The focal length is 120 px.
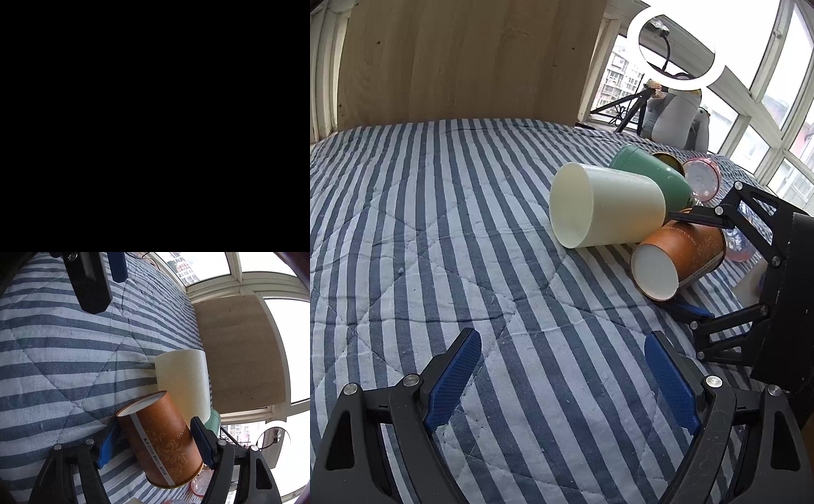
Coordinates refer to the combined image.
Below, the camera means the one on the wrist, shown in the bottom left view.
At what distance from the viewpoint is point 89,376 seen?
9.3 cm

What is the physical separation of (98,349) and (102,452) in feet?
0.295

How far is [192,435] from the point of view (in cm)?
10.1

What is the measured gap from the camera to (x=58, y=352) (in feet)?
0.227

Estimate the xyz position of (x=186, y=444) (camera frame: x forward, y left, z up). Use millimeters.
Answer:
(90, -26, -49)

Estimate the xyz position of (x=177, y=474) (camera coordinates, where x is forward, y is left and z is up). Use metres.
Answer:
(0.080, -0.019, -0.075)

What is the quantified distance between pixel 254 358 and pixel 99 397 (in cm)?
56.7

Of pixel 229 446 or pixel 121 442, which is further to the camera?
pixel 121 442

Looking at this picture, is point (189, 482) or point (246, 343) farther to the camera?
point (246, 343)

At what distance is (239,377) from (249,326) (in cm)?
24.8

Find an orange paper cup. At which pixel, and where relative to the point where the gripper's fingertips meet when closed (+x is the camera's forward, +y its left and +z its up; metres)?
(162, 442), offset (-0.045, -0.004, -0.006)

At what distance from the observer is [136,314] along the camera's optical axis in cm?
15.3

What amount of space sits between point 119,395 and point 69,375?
0.054 metres

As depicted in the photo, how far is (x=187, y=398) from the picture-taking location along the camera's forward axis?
12.2 centimetres

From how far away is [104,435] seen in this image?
0.271 feet

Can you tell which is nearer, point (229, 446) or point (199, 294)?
point (229, 446)

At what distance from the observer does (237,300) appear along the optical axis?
368 millimetres

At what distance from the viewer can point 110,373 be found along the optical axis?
11.1 cm
